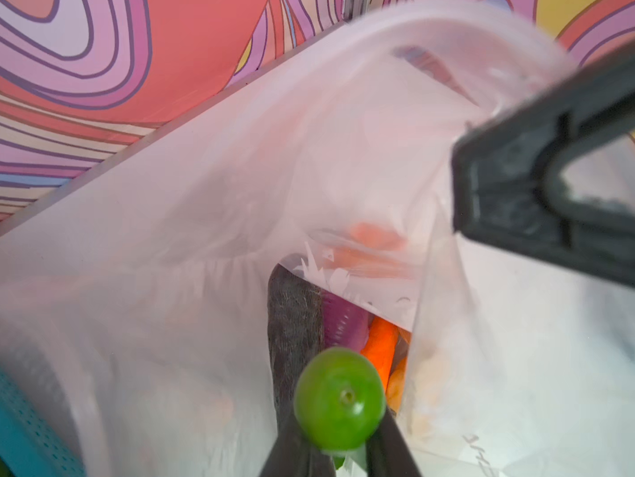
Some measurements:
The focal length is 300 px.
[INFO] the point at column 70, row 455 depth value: 25.8 centimeters
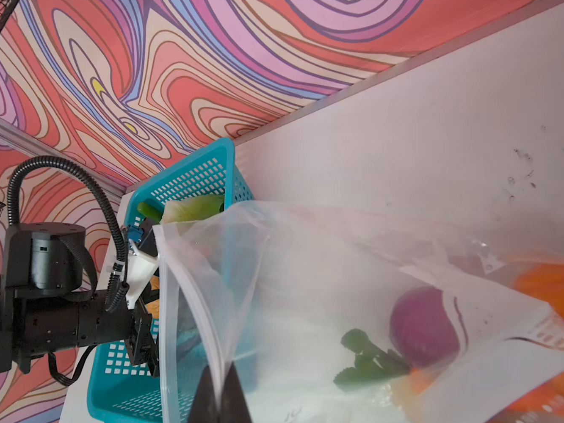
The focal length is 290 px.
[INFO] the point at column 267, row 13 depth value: 40.2 centimeters
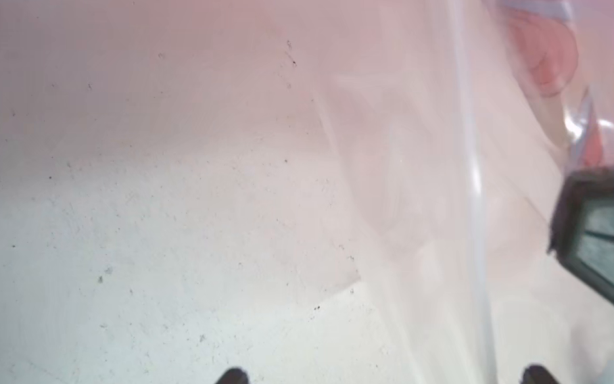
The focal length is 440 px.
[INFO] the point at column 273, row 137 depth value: 33.8 centimeters
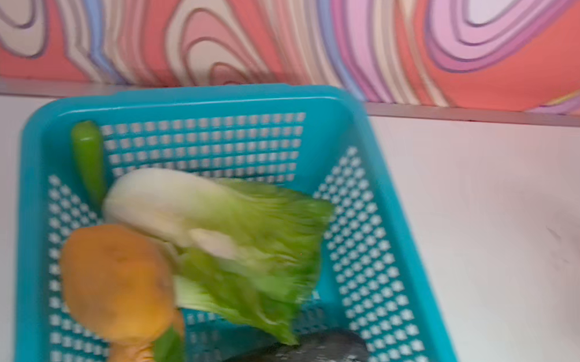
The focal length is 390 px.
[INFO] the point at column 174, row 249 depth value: 26.9 centimeters
